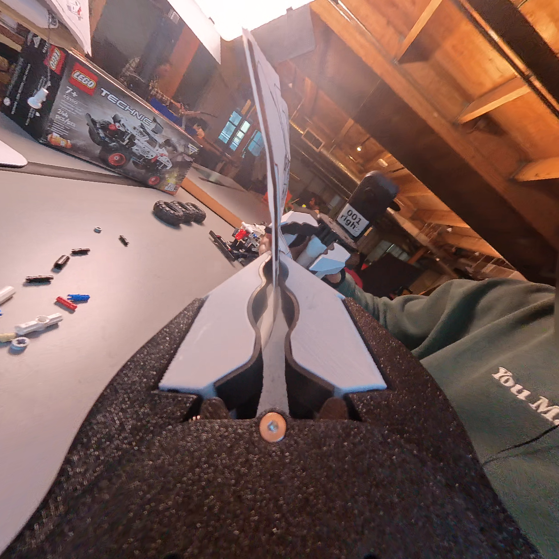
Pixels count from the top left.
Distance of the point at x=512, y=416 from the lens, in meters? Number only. 0.228
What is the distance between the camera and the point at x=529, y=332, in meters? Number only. 0.283
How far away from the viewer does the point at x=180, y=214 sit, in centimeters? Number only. 45.4
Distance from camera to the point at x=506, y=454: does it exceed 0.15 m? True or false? True.
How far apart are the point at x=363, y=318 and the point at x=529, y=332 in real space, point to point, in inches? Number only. 13.3
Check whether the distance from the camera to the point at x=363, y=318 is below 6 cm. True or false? False.
